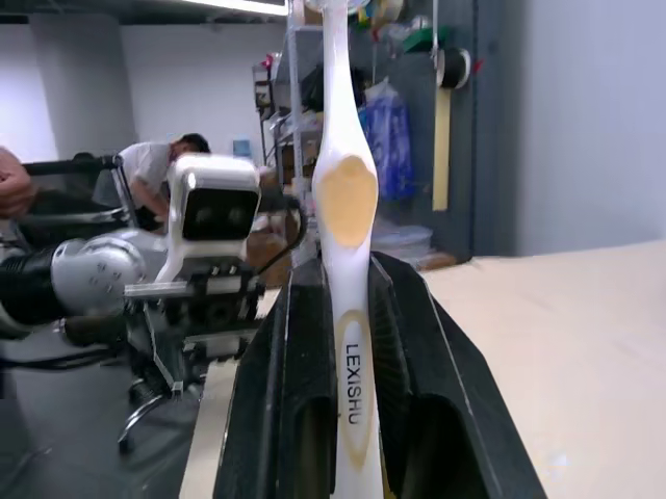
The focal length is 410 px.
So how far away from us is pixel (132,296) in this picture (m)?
0.23
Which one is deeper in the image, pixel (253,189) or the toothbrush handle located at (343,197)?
pixel (253,189)
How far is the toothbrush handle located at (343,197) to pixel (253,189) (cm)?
16
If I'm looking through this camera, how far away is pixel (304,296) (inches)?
3
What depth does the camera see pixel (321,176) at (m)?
0.09
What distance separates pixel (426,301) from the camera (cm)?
8
